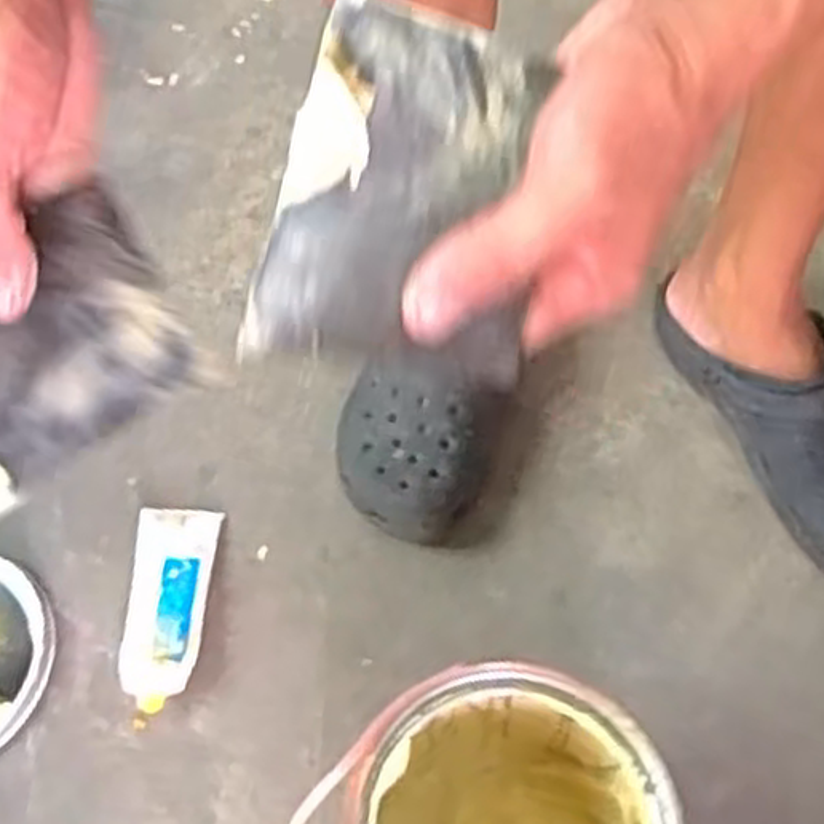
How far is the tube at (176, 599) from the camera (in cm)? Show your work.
Edges: (183, 508), (148, 715)
True size ≈ 14.1 cm
Size in pixels = sqrt((183 - 148)^2 + (715 - 508)^2) = 210 px
Focal length ≈ 1140 px
Distance = focal length * true size / size in pixels = 1140 * 14.1 / 210 = 76.5 cm
